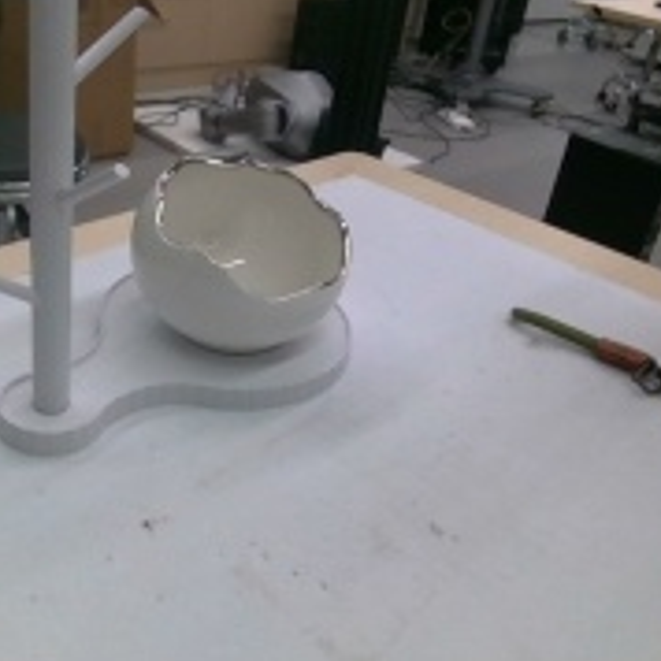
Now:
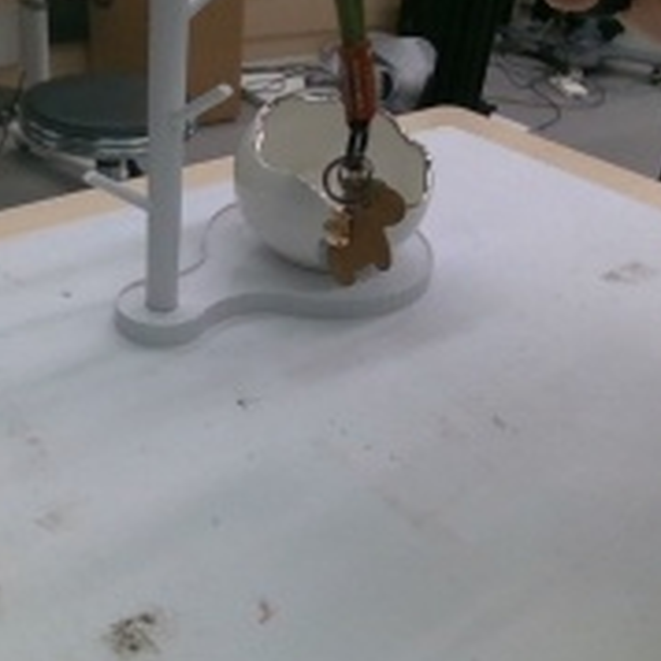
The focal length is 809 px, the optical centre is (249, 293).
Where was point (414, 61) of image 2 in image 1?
[308, 95]
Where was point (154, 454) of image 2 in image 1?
[44, 604]
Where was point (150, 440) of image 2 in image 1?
[39, 583]
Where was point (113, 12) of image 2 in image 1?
out of view
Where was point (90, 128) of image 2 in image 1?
out of view
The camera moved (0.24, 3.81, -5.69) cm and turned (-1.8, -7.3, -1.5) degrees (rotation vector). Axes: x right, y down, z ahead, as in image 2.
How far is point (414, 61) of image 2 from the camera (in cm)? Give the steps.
Same point in image 1: (308, 95)
Lens distortion: small
With the camera's turn undone = (308, 95) rotated by (1.8, 7.3, 1.5) degrees = (420, 67)
Disparity in x = 420 - 414 = 6 px, too small to triangulate
Depth by eye ≈ 254.8 cm
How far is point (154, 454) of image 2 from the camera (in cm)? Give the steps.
Same point in image 1: (44, 604)
Lens distortion: small
With the camera's turn undone = (44, 604) rotated by (1.8, 7.3, 1.5) degrees = (145, 564)
Disparity in y = 564 - 454 = 110 px
Pixels from centre = 564 - 293 = 271 px
Depth = (focal length × move down - pixels from centre × move ahead) / disparity = (809 × 3.81 - 271 × (-5.69)) / 110 = (3082.29 - (-1541.99)) / 110 = 4624.28 / 110 = 42.0 cm
